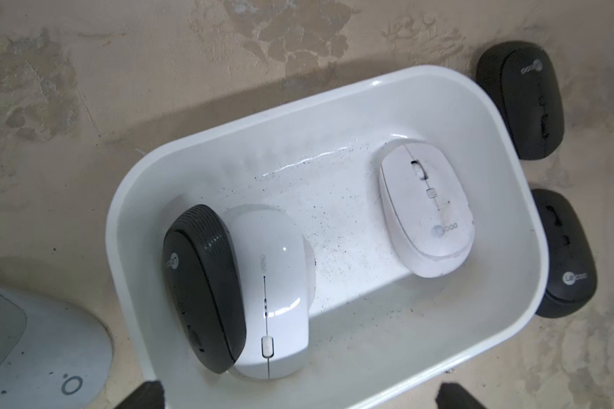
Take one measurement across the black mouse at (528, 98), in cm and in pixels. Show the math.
Physical size ≈ 9.5 cm
Edges: (498, 44), (556, 147)
Size in pixels = sqrt((556 - 498)^2 + (147 - 44)^2) = 118 px
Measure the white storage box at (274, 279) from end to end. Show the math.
Physical size ≈ 24.4 cm
Edges: (129, 330), (529, 190)
Size in pixels = sqrt((529 - 129)^2 + (330 - 190)^2) = 424 px
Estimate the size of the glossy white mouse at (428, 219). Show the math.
Physical size ≈ 9.7 cm
Edges: (404, 144), (446, 273)
Size in pixels = sqrt((446 - 404)^2 + (273 - 144)^2) = 136 px
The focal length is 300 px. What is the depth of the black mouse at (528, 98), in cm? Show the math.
Depth = focal length * physical size / size in pixels = 300 * 9.5 / 118 = 24.2 cm
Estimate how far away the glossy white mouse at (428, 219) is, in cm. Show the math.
Depth = focal length * physical size / size in pixels = 300 * 9.7 / 136 = 21.4 cm
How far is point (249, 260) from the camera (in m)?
0.197
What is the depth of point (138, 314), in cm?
15.4
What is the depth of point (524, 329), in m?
0.248
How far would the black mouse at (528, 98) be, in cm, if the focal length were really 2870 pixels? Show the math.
Depth = focal length * physical size / size in pixels = 2870 * 9.5 / 118 = 231.1 cm
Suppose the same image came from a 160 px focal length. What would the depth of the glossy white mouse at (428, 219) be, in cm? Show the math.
Depth = focal length * physical size / size in pixels = 160 * 9.7 / 136 = 11.4 cm
